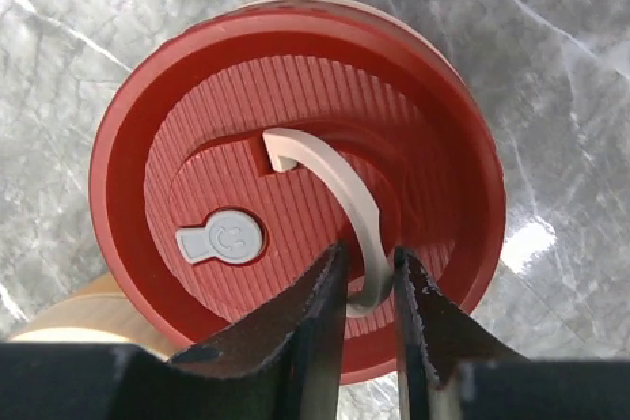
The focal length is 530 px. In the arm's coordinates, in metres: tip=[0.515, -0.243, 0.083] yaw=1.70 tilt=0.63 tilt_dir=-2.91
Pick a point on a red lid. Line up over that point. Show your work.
Red lid: pixel (333, 68)
Going straight down, the gripper lands at: (372, 256)
Gap right in the image ≈ -0.010 m
Gap up in the image ≈ 0.052 m
Image right, in the arm's axes = (cos(yaw), sin(yaw)) = (cos(1.70), sin(1.70)) = (-0.129, 0.992)
Image up, in the arm's axes = (-sin(yaw), cos(yaw)) = (-0.992, -0.129)
Move = gap right × image right + gap up × image up = -0.010 × (-0.129, 0.992) + 0.052 × (-0.992, -0.129) = (-0.050, -0.017) m
Goal = tip + move = (0.515, -0.243) + (-0.050, -0.017) = (0.465, -0.260) m
Distance to move = √((-0.050)² + (-0.017)²) = 0.053 m
Lined up before the move (within 0.02 m)? 0.053 ≥ 0.02, so no
